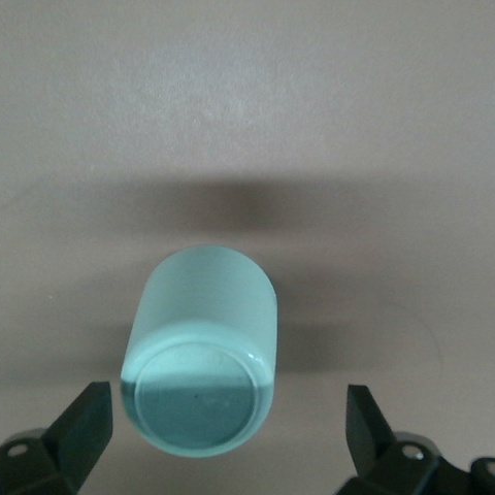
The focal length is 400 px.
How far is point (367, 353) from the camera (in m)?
0.234
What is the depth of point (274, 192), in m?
0.208
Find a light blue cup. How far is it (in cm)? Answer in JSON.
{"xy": [198, 370], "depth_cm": 13.9}
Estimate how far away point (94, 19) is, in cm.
18.3
